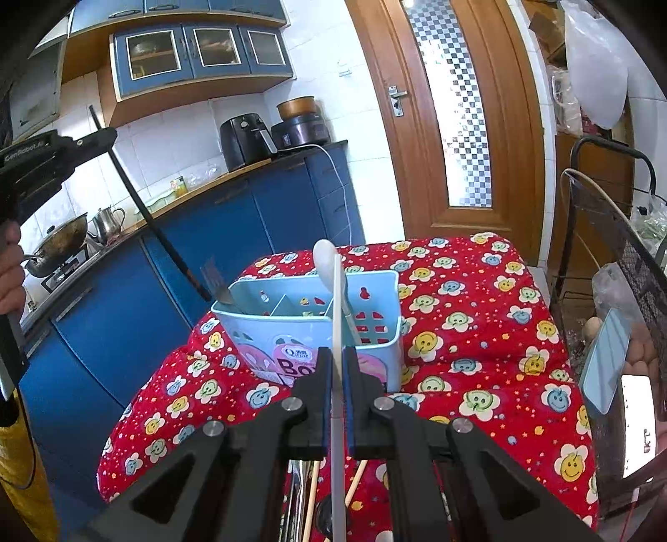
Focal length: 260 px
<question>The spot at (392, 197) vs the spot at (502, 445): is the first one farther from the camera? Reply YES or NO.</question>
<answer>YES</answer>
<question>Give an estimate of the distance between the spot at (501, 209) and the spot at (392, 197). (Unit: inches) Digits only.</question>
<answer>25.7</answer>
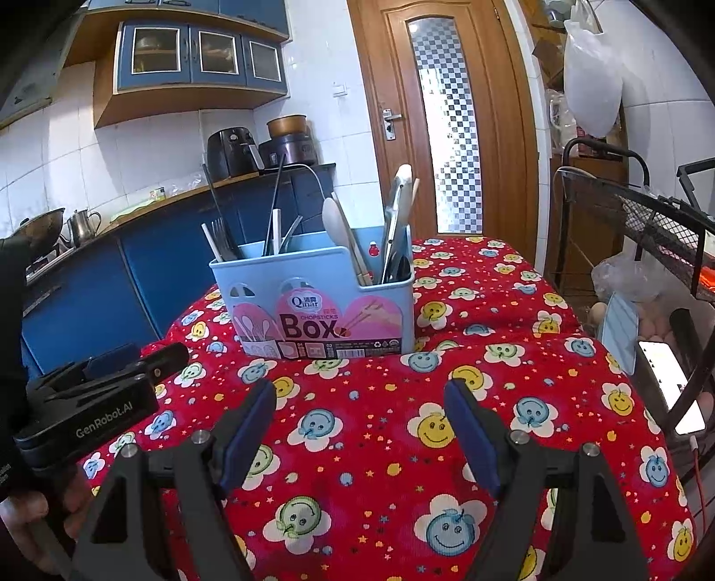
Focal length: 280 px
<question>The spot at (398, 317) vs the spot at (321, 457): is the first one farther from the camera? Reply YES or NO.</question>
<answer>YES</answer>
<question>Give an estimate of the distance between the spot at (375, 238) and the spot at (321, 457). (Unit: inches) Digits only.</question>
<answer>7.8</answer>
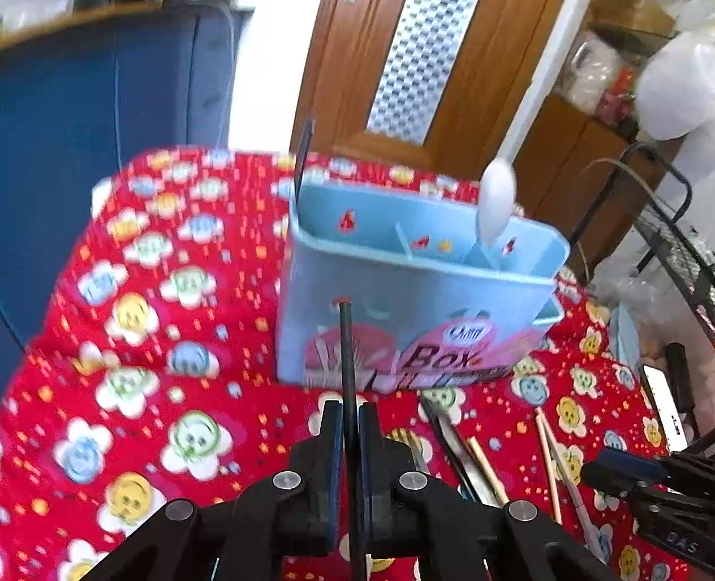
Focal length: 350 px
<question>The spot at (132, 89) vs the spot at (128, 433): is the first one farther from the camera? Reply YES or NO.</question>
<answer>YES</answer>
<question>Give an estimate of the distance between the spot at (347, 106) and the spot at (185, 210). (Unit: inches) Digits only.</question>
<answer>47.0</answer>
